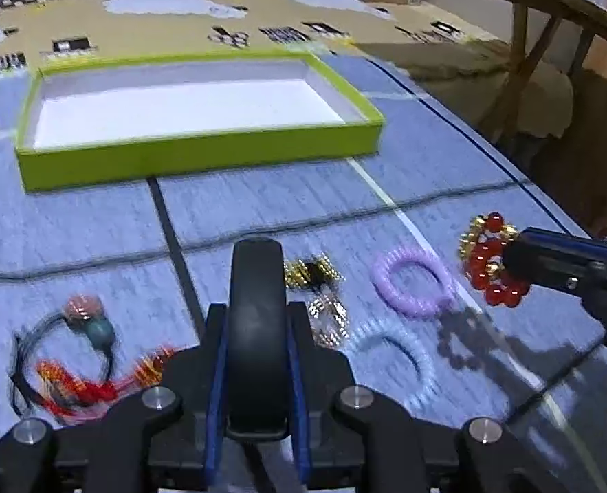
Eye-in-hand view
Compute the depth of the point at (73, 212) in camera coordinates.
Looks like 9.3 in.
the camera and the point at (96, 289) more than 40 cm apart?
no
